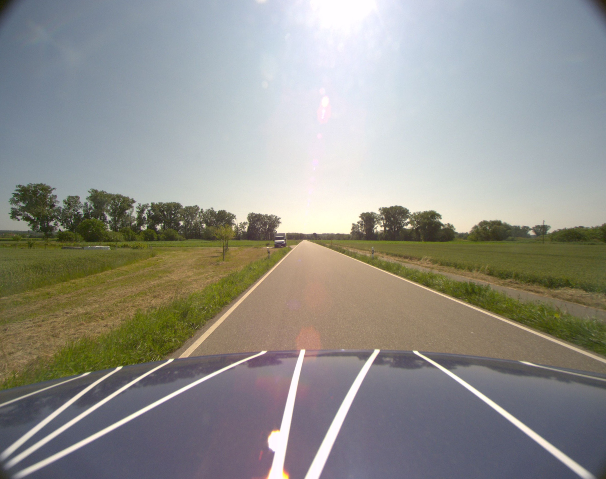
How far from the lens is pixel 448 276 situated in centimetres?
1129

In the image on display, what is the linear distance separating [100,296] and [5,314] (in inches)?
85.2

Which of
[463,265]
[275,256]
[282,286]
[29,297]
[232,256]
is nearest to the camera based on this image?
[282,286]

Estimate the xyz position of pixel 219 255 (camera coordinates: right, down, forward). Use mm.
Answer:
(-10401, 1975, 27340)

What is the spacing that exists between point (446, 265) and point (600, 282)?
21.4 feet

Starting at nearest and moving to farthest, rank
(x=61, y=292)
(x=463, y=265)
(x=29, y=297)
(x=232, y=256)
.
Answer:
(x=29, y=297)
(x=61, y=292)
(x=463, y=265)
(x=232, y=256)

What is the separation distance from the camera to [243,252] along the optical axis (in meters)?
31.2

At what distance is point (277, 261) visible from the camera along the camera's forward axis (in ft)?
50.2

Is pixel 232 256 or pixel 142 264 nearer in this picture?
pixel 142 264

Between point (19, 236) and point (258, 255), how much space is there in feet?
186

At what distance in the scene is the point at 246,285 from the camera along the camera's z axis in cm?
756

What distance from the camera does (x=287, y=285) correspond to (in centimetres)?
785

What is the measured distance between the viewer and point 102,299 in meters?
8.08

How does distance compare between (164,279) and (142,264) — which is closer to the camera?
(164,279)

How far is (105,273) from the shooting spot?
44.6 ft

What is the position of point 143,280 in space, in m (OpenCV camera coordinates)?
(-8.67, 2.20, 11.91)

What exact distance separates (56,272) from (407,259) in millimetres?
23703

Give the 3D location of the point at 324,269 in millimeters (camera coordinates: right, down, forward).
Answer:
(1137, 1560, 11560)

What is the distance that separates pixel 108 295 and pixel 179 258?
53.6ft

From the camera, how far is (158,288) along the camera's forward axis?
31.1 feet

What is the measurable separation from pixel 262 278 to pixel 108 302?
5.40 metres

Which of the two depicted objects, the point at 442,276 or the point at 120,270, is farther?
the point at 120,270

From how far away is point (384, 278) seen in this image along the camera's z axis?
9.35 meters
